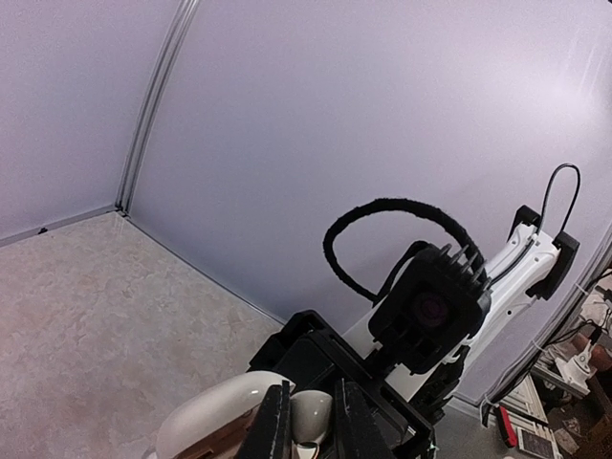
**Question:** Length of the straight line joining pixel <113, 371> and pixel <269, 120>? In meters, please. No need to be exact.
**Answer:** Roughly 0.53 m.

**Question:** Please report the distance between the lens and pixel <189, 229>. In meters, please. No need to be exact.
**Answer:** About 0.77 m.

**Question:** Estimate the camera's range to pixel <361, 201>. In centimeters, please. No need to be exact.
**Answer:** The camera is 63 cm from pixel <361, 201>.

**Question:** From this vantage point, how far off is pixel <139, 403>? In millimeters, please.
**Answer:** Maybe 370 mm.

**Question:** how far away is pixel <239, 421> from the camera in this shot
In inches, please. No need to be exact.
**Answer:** About 4 in from the camera.

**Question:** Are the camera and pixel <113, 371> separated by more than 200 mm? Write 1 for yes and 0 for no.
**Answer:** 1

